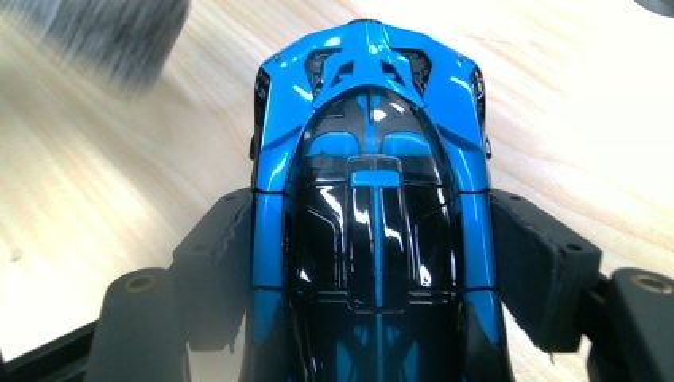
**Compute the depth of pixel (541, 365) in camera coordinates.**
0.140 m

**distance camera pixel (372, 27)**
0.098 m

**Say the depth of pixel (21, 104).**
0.195 m

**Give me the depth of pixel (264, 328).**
0.073 m

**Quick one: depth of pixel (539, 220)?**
0.072 m

